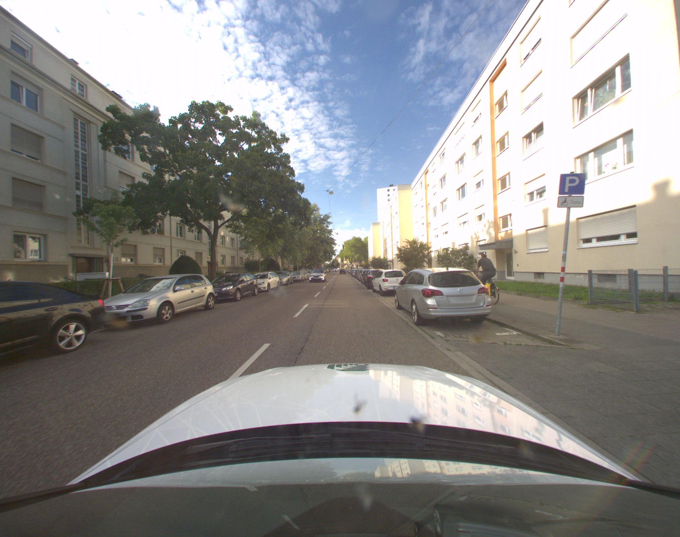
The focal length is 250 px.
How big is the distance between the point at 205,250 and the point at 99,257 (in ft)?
49.4

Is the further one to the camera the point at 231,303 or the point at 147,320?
the point at 231,303

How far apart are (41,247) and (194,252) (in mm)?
15898

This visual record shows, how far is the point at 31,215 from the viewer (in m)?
15.0

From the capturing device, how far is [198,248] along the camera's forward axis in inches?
1291

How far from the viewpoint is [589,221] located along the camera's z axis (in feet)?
36.9

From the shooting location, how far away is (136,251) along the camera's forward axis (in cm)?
2273

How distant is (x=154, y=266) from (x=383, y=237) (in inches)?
2300

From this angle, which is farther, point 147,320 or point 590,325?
point 147,320

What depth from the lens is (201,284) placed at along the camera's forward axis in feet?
32.3

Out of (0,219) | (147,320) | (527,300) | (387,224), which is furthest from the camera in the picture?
(387,224)

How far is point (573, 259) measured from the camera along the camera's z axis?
12.0 m

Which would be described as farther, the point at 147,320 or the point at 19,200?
the point at 19,200

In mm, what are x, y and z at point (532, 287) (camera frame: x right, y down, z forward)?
(8870, 940, 11996)

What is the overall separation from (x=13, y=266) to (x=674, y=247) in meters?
29.6

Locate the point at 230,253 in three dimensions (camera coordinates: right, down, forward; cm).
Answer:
(-1890, -215, 4228)

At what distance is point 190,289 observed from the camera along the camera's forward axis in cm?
898

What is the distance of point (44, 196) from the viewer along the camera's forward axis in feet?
52.2

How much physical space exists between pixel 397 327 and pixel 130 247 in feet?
84.8

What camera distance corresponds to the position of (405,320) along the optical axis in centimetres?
730

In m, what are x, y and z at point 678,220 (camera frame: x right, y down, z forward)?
(10.54, -1.46, 8.03)

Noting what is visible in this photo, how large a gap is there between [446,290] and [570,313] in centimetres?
403

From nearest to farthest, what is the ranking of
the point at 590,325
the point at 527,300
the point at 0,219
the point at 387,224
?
1. the point at 590,325
2. the point at 527,300
3. the point at 0,219
4. the point at 387,224
